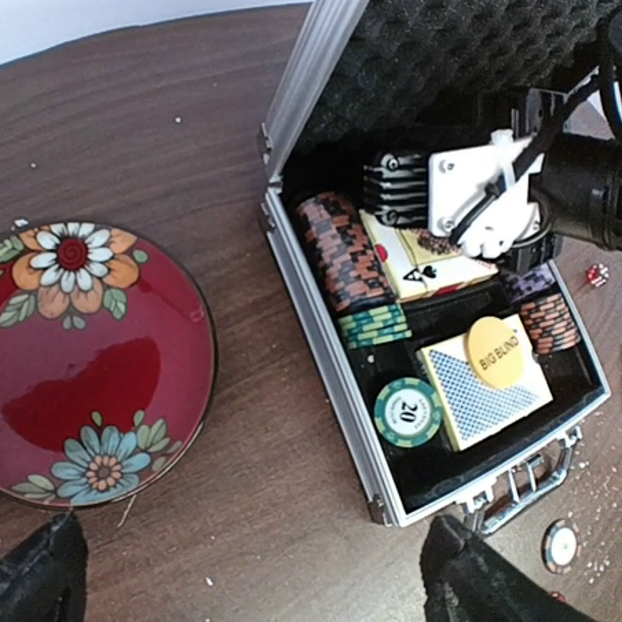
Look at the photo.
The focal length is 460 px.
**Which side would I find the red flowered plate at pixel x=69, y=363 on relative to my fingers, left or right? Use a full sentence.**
In this image, the red flowered plate sits on the gripper's left.

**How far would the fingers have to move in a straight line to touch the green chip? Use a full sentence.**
From the fingertips, the distance to the green chip comes to 17.7 centimeters.

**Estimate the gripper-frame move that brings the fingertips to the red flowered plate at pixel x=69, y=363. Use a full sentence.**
Using the gripper's own axes, the move from the fingertips to the red flowered plate at pixel x=69, y=363 is 9.9 centimeters left, 3.7 centimeters down and 13.6 centimeters forward.

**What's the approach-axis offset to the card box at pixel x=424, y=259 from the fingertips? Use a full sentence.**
Looking down the gripper's axis, the fingertips are behind the card box by 20.8 centimeters.

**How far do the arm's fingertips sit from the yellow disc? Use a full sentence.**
The yellow disc lies roughly 22.7 centimeters from the fingertips.

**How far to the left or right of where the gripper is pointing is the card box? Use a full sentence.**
Relative to the jaws, the side-to-side position of the card box is 10.8 centimeters right.

